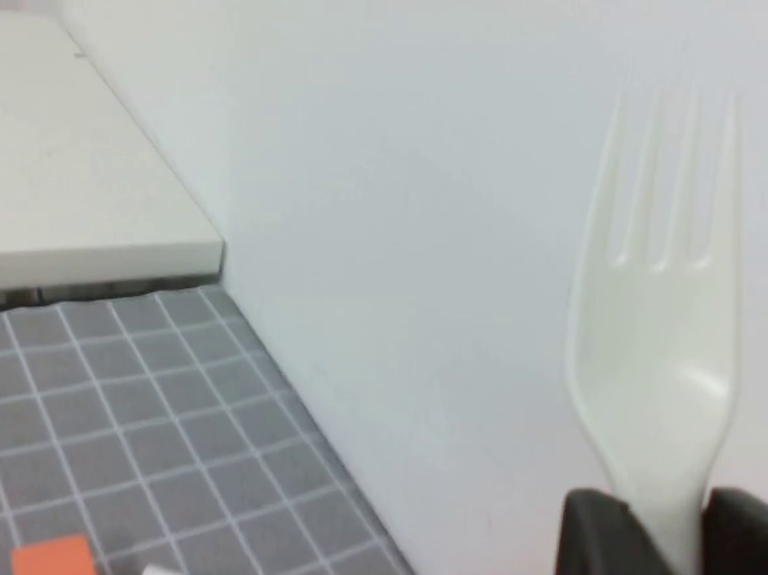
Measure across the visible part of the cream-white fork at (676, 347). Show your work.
Physical span ≈ 2.8 cm
Endpoints: (568, 345), (738, 349)
Span in pixels = sqrt((738 - 568)^2 + (349 - 345)^2) = 170 px
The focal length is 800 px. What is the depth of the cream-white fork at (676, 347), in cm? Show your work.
Depth = focal length * physical span / span in pixels = 800 * 2.8 / 170 = 13.2 cm
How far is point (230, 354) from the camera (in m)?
0.65
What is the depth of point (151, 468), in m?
0.53
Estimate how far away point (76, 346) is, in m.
0.62
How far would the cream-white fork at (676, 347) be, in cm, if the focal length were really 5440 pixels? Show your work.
Depth = focal length * physical span / span in pixels = 5440 * 2.8 / 170 = 89.6 cm
